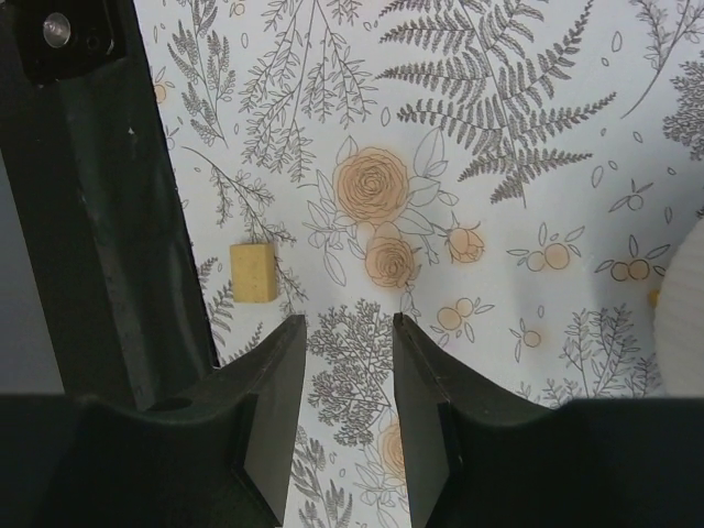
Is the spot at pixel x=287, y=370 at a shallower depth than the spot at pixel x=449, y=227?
Yes

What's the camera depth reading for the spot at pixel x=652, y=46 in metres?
The distance between the lens and the spot at pixel x=652, y=46 is 0.190 m.

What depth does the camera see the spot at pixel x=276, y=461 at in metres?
The camera is separated from the spot at pixel x=276, y=461 by 0.096 m.

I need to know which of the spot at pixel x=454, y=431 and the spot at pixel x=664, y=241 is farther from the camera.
Comparing the spot at pixel x=664, y=241 and the spot at pixel x=454, y=431, the more distant object is the spot at pixel x=664, y=241.

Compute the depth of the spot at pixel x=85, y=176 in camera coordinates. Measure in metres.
The camera is separated from the spot at pixel x=85, y=176 by 0.269 m.

